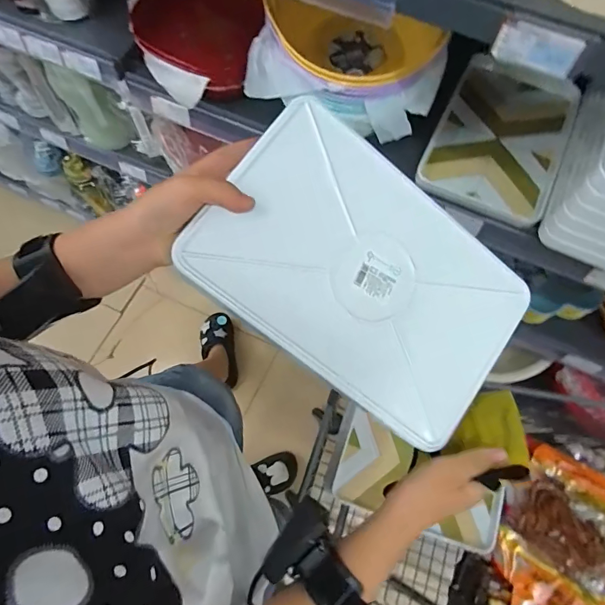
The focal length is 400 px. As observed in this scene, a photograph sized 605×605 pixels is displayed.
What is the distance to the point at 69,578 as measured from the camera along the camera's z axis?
182mm

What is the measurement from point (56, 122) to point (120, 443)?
3.408 ft

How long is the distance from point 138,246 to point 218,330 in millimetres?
1006

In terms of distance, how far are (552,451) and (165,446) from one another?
0.78 meters

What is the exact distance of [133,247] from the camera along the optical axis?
33.0 cm

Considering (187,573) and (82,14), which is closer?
(187,573)

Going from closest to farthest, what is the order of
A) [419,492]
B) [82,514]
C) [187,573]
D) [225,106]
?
[82,514] → [187,573] → [419,492] → [225,106]

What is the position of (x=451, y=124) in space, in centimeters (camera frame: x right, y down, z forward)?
(25.2, -29.8, 68.0)

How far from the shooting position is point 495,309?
0.37 m

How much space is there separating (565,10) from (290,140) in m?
0.30

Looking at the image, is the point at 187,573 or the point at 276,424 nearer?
the point at 187,573

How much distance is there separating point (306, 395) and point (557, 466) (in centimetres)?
70.5

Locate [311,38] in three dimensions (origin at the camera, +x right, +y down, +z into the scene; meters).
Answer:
(0.017, -0.435, 0.689)

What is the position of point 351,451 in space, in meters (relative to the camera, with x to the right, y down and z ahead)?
(0.091, 0.273, 0.717)

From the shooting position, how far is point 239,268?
1.100ft

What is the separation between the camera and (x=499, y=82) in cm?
71.2

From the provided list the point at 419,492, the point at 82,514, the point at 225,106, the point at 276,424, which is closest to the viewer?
the point at 82,514

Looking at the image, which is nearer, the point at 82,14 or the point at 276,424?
the point at 82,14

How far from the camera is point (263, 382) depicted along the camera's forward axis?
4.268 feet

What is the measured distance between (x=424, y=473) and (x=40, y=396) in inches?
11.60

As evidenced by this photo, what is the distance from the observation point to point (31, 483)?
0.644ft

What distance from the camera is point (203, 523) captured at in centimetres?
32.7

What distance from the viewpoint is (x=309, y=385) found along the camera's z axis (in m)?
1.27
